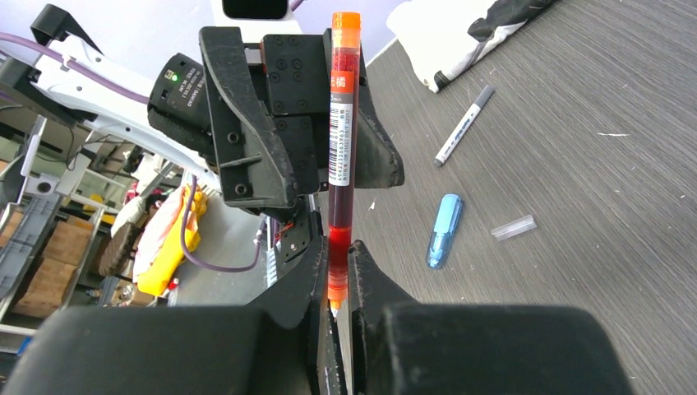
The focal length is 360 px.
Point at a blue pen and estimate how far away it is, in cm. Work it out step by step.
Pixel: (451, 203)
Edges: (433, 268), (455, 194)
Size in pixels = sqrt((455 - 433)^2 + (268 - 194)^2) = 77 px
Physical size ≈ 9.0 cm
Depth = focal length * physical size / size in pixels = 360 * 9.0 / 77 = 42.1 cm
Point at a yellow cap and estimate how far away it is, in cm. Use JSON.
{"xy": [344, 20], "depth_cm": 10.8}
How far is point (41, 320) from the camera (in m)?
3.123
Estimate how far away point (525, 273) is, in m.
0.336
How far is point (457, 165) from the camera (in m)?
0.446
